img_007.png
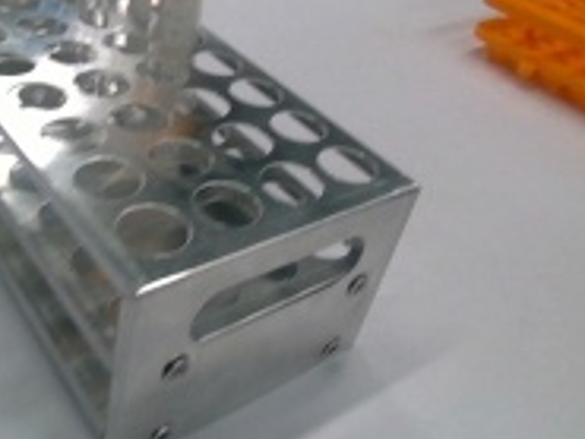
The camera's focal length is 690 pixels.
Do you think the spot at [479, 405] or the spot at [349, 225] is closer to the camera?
spot at [349, 225]
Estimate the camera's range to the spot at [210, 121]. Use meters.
0.217
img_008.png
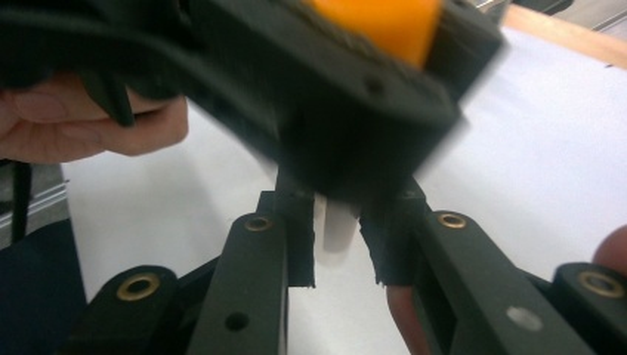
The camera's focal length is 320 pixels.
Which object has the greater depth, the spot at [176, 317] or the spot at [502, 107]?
spot at [502, 107]
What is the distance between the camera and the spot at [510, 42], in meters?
0.360
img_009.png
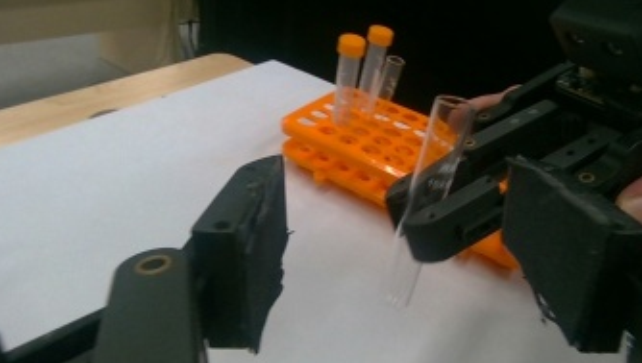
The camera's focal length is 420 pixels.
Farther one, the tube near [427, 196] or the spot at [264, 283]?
tube near [427, 196]
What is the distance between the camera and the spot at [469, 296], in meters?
0.303
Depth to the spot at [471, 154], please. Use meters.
0.187
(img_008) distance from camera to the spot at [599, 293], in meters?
0.069
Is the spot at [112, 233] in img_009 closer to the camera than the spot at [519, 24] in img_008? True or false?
true
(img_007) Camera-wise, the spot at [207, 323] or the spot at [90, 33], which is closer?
spot at [207, 323]
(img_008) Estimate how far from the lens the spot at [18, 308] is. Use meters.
0.240
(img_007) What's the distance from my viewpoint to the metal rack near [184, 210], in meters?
0.181
